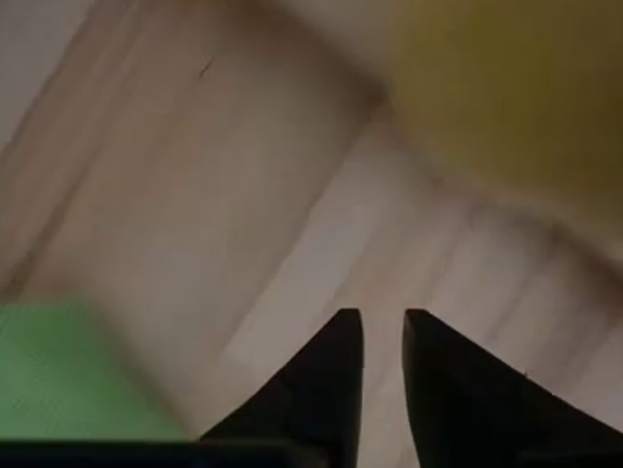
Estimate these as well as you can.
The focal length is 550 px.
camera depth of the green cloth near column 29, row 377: 15.2 cm
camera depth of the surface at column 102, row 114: 17.1 cm
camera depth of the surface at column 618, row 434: 5.8 cm
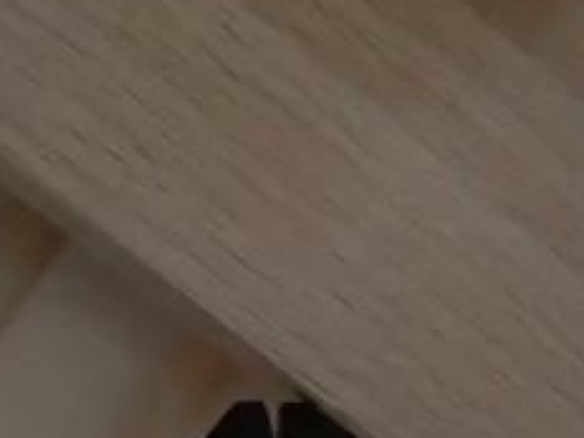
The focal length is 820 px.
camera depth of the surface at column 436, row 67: 13.3 cm
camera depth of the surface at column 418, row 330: 12.6 cm
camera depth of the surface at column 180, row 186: 11.6 cm
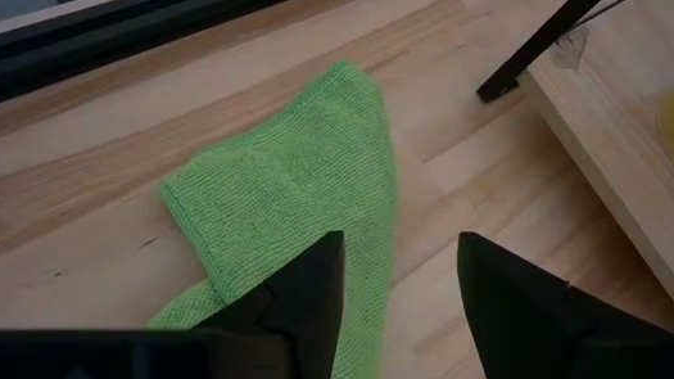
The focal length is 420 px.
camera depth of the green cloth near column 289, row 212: 19.3 cm
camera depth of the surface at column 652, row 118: 24.3 cm
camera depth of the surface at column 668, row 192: 23.0 cm
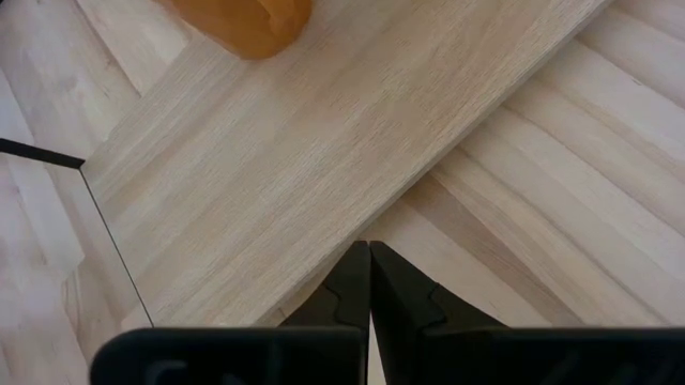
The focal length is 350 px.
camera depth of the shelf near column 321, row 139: 20.9 cm
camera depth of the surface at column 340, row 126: 20.6 cm
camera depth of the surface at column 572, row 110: 20.4 cm
